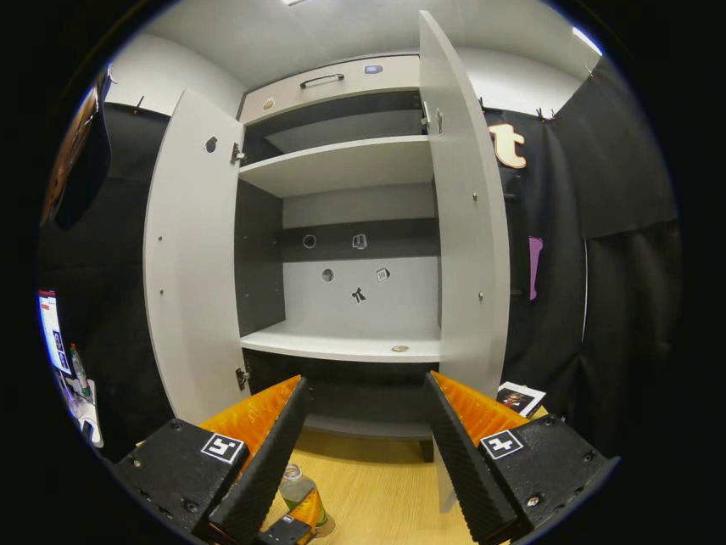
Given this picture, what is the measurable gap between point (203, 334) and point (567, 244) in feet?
4.030

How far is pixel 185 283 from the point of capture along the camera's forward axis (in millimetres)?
413

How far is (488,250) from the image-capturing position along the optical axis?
20.0 centimetres

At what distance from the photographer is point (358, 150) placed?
48.7 centimetres

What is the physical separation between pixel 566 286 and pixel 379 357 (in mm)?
835

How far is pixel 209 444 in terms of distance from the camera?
0.056 m

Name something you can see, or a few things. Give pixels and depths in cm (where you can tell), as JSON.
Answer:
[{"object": "screen", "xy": [52, 328]}, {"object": "bottle", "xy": [299, 486]}, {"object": "printed sheet", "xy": [518, 399], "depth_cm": 46.3}]

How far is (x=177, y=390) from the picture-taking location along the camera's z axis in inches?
13.32

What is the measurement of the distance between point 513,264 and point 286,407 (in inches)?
36.36

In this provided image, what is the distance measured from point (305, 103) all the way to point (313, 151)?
0.177 metres

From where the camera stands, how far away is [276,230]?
0.796m

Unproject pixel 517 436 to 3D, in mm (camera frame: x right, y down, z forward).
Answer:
(59, 67, 60)

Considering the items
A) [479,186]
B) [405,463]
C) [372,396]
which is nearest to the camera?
[479,186]

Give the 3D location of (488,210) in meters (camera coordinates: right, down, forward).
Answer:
(0.103, -0.059, 0.187)

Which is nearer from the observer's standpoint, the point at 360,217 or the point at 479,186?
the point at 479,186

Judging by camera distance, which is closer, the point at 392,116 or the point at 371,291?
the point at 392,116

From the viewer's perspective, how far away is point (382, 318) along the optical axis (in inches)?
31.54

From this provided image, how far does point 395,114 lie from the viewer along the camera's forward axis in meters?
0.529
